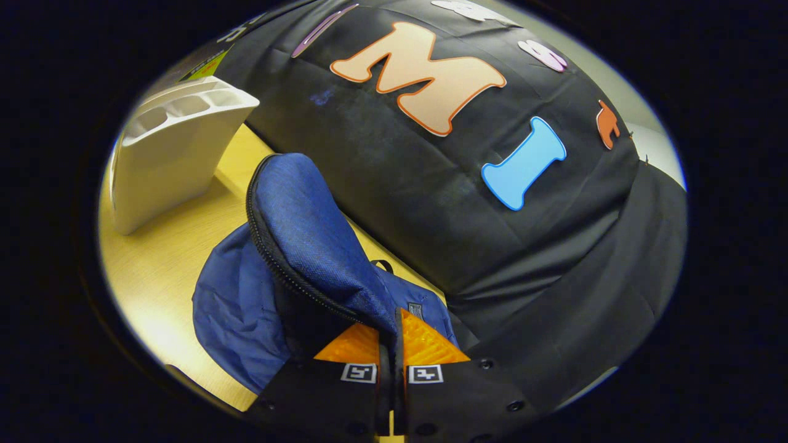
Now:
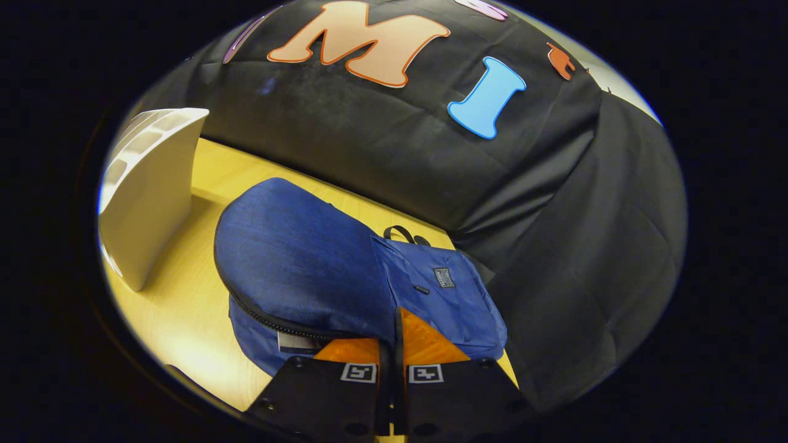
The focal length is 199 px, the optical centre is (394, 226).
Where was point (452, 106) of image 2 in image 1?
[486, 168]
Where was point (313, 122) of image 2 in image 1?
[349, 151]
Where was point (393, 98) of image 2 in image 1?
[432, 147]
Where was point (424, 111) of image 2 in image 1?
[458, 167]
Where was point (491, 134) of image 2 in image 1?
[517, 205]
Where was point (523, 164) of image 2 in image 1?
[541, 241]
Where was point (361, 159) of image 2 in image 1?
[383, 201]
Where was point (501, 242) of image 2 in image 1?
[495, 315]
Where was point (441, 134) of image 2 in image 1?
[468, 196]
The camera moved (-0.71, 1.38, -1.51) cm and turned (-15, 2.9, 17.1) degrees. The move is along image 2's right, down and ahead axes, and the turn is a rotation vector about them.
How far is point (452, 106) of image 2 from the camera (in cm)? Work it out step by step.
Match in image 1: (486, 168)
Lens distortion: too large to triangulate
Depth by eye ≈ 40.0 cm
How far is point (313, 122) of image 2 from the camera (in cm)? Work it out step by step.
Match in image 1: (349, 151)
Lens distortion: too large to triangulate
Depth by eye ≈ 41.3 cm
